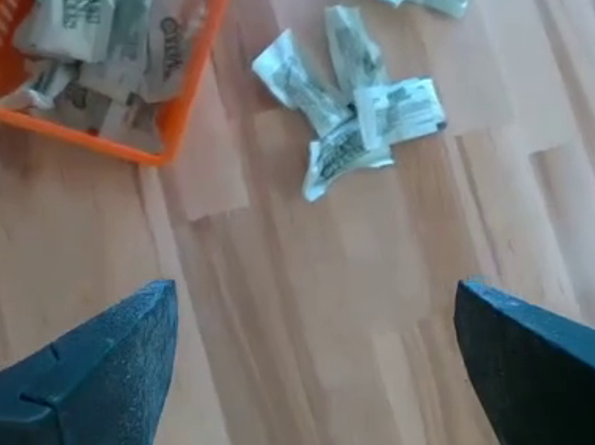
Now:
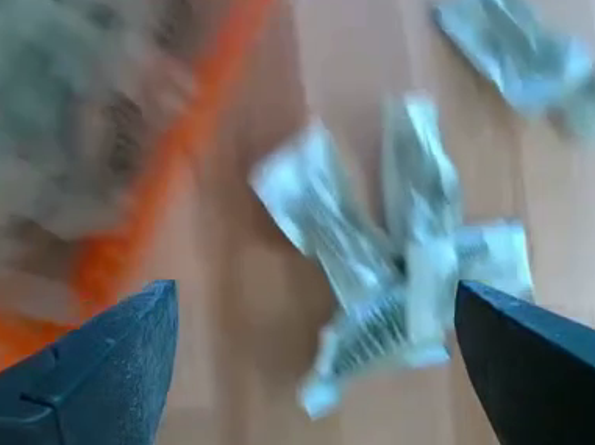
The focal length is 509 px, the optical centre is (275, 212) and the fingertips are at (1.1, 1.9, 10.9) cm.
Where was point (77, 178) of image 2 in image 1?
[153, 69]
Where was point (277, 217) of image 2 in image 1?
[271, 88]
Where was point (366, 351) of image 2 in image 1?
[339, 161]
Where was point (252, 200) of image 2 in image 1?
[254, 81]
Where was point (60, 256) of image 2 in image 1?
[149, 117]
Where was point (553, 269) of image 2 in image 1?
[457, 103]
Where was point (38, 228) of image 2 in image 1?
[138, 102]
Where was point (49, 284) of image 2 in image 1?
[145, 135]
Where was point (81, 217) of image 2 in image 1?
[159, 92]
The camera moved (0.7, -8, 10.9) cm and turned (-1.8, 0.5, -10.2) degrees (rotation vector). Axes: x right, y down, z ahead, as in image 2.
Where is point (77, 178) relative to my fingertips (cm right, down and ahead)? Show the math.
Same point in image 1: (153, 69)
Lens distortion: small
Without the rotation = (153, 69) rotated by (1.8, -0.5, 10.2) degrees = (176, 31)
Shift in y = 31 - 178 = -147 px
Pixels from centre = 31 - 212 = -181 px
Depth = (focal length × move down - pixels from centre × move ahead) / shift = (509 × (-8) - (-181) × 10.9) / (-147) = (-4072 - (-1972.9)) / (-147) = -2099.1 / (-147) = 14.3 cm
Right of the camera = (x - centre x) × depth / focal length = (77 - 275) × 14.3 / 509 = -5.6 cm
Down from the camera = (y - centre y) × depth / focal length = (178 - 212) × 14.3 / 509 = -1.0 cm
From the fingertips = (right, down, depth) - fingertips = (-5.6, -1.0, 14.3) - (1.1, 1.9, 10.9) = (-6.7, -2.9, 3.4) cm
Between the fingers? no
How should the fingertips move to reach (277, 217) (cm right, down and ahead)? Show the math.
Same point in image 1: (271, 88)
Lens distortion: small
Without the rotation = (271, 88) rotated by (1.8, -0.5, 10.2) degrees = (290, 72)
Shift in y = 72 - 217 = -145 px
Pixels from centre = 72 - 212 = -140 px
Depth = (focal length × move down - pixels from centre × move ahead) / shift = (509 × (-8) - (-140) × 10.9) / (-145) = (-4072 - (-1526)) / (-145) = -2546 / (-145) = 17.6 cm
Right of the camera = (x - centre x) × depth / focal length = (277 - 275) × 17.6 / 509 = 0.1 cm
Down from the camera = (y - centre y) × depth / focal length = (217 - 212) × 17.6 / 509 = 0.2 cm
From the fingertips = (right, down, depth) - fingertips = (0.1, 0.2, 17.6) - (1.1, 1.9, 10.9) = (-1.0, -1.7, 6.7) cm
Between the fingers? no
